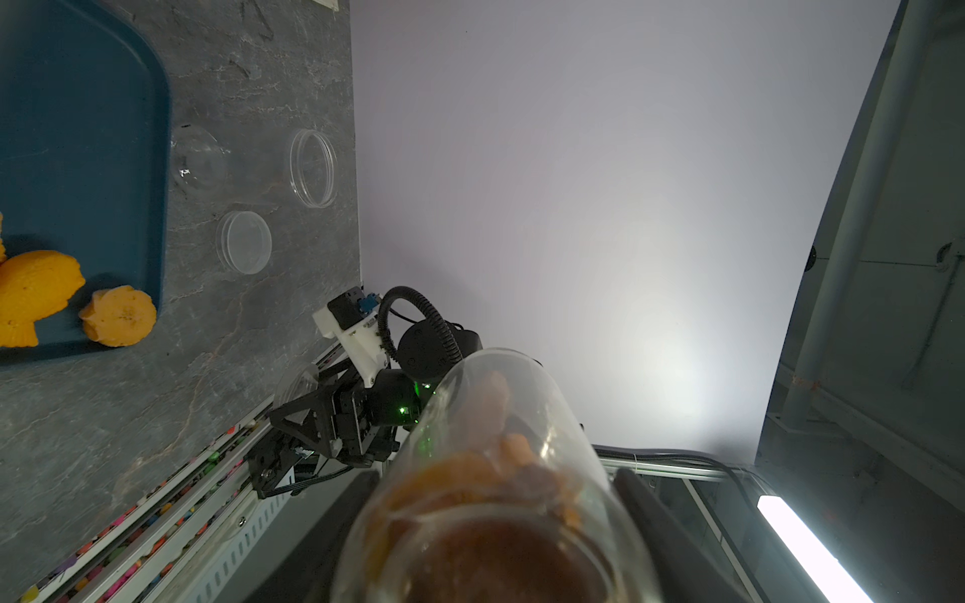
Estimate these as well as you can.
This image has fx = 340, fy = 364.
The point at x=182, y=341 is 0 centimetres above the tabletop.
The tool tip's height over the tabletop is 29 centimetres.
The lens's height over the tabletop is 29 centimetres.
